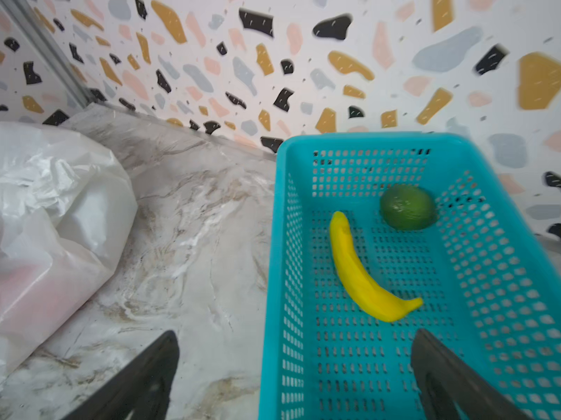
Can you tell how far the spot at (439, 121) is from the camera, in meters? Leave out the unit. 0.306
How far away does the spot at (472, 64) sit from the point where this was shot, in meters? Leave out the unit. 0.248
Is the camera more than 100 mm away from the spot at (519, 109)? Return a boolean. true
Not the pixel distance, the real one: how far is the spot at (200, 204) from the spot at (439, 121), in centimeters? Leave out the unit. 38.1
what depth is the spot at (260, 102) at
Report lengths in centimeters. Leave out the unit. 42.0
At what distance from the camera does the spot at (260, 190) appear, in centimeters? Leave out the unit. 41.8
